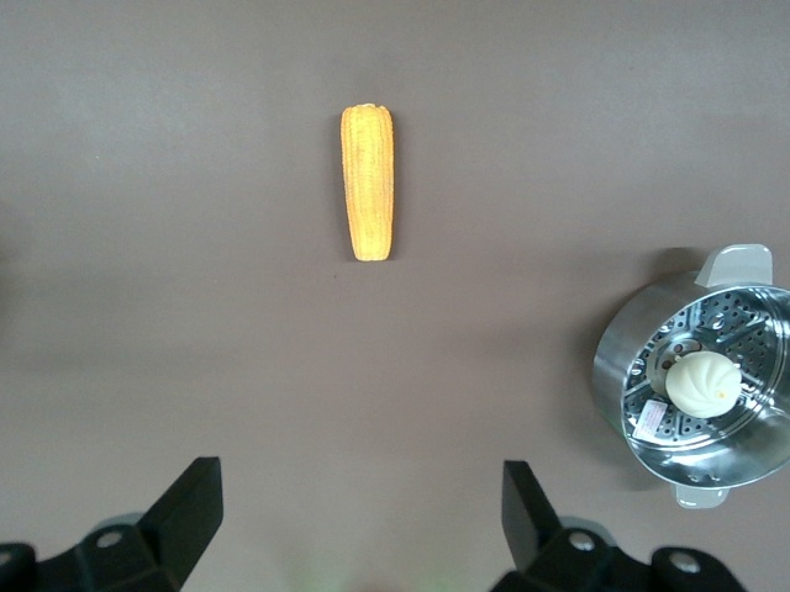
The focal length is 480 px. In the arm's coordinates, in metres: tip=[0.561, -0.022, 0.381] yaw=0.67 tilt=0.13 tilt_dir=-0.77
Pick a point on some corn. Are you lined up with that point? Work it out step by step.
Corn: at (365, 123)
Spot straight below the gripper: (379, 268)
Error right in the picture ≈ -0.008 m
Error up in the picture ≈ 0.149 m
Picture right, in the arm's axes = (cos(yaw), sin(yaw)) = (cos(0.67), sin(0.67)) = (0.784, 0.621)
Picture up, in the arm's axes = (-sin(yaw), cos(yaw)) = (-0.621, 0.784)
Move = error right · picture right + error up · picture up = -0.008 · (0.784, 0.621) + 0.149 · (-0.621, 0.784) = (-0.099, 0.112) m
Goal = tip + move = (0.561, -0.022) + (-0.099, 0.112) = (0.462, 0.090) m
Distance to move = √((-0.099)² + 0.112²) = 0.149 m
Lined up (within 0.02 m)? 0.149 ≥ 0.02, so no
